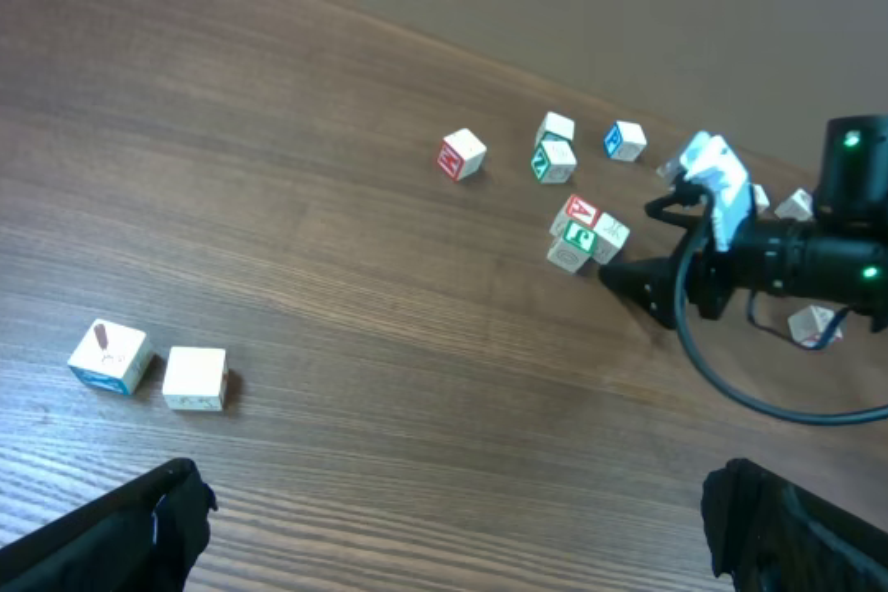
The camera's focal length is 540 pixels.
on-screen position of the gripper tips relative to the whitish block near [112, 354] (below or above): Below
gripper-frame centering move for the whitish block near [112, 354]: Left by 7.9 inches; down by 3.5 inches
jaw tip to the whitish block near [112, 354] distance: 11.3 inches
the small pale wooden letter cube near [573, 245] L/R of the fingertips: Right
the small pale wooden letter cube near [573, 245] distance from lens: 18.0 inches
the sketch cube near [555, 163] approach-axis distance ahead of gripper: 17.3 inches
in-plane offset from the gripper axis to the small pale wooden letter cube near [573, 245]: Right by 3.6 inches; down by 3.5 inches
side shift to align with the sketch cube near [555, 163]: Right by 3.3 inches
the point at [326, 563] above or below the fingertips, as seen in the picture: Below
